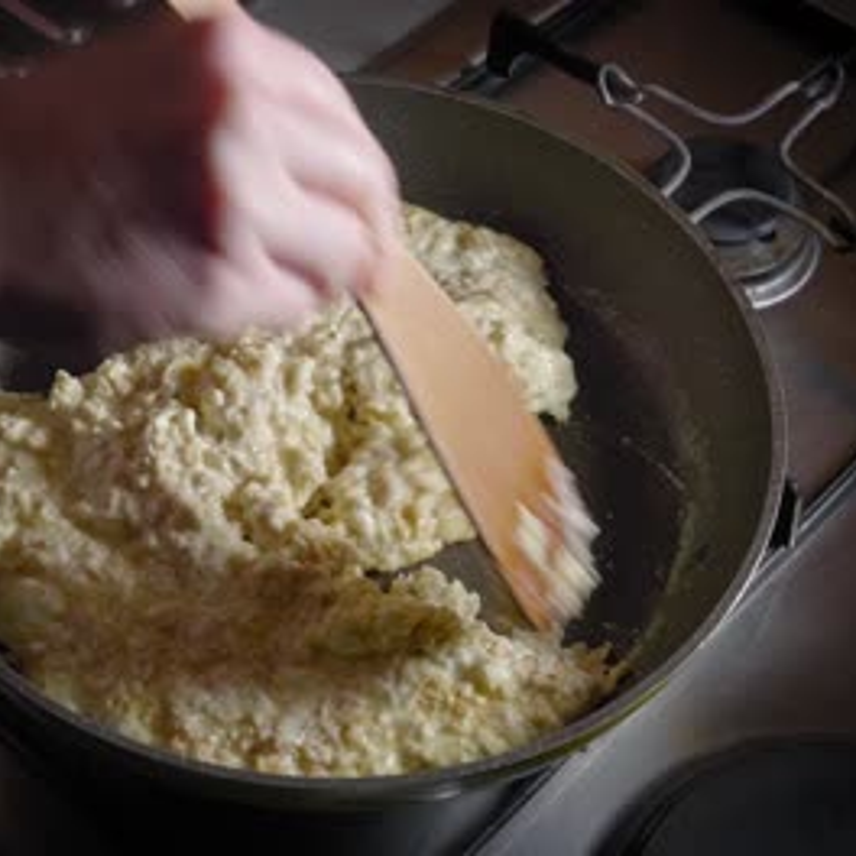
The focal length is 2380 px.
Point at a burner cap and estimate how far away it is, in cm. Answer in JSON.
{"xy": [747, 222], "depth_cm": 76.7}
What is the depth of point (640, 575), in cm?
71.6
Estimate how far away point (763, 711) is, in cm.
68.5
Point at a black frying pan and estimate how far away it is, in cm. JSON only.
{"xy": [617, 439], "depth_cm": 74.7}
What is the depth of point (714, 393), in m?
0.728
